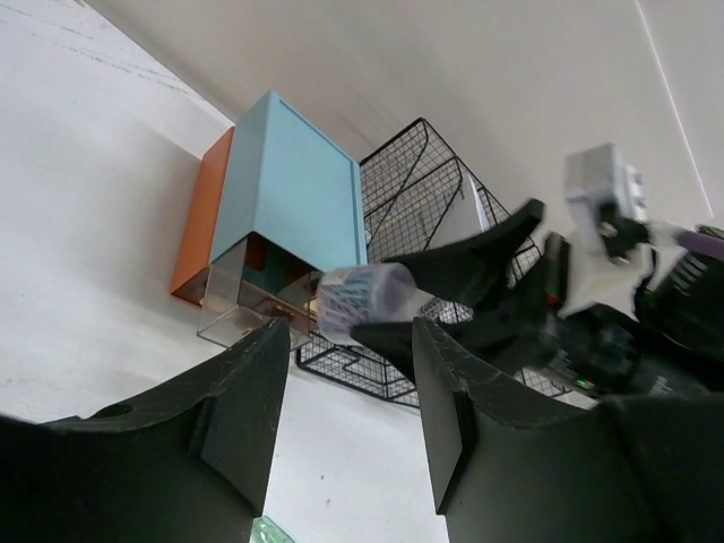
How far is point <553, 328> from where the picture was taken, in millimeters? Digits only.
226
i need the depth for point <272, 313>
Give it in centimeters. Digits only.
50.1
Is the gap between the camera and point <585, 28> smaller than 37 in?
yes
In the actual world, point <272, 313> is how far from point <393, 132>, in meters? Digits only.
0.403
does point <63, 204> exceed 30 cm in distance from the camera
yes
